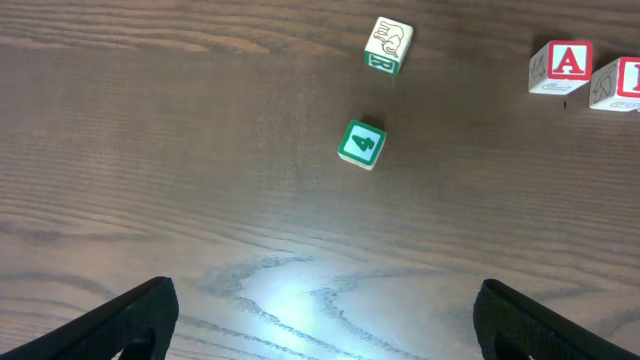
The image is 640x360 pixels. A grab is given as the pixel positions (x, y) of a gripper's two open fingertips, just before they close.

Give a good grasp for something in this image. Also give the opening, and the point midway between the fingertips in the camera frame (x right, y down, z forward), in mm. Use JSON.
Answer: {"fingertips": [[536, 42], [570, 103]], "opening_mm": 57, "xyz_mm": [185, -87, 259]}

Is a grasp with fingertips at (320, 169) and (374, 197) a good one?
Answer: No

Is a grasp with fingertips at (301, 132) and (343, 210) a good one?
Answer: No

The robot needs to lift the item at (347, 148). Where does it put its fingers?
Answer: [[334, 136], [391, 160]]

